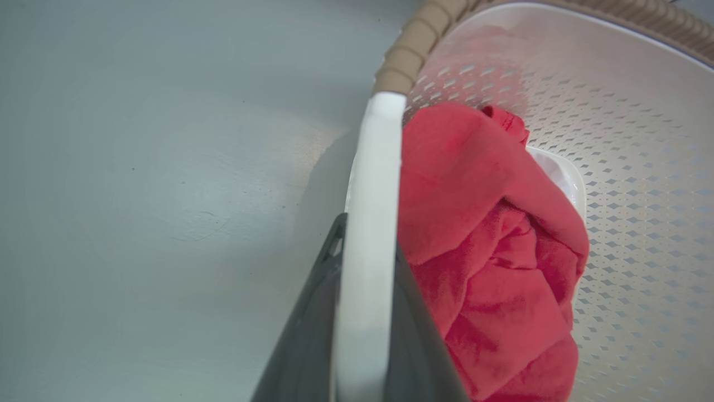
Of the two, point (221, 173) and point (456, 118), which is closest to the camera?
Point (456, 118)
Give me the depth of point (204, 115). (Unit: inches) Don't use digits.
Eight inches
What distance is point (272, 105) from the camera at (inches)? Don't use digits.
Eight inches
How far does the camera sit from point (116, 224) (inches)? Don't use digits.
Seven inches
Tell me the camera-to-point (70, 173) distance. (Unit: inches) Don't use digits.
Seven inches
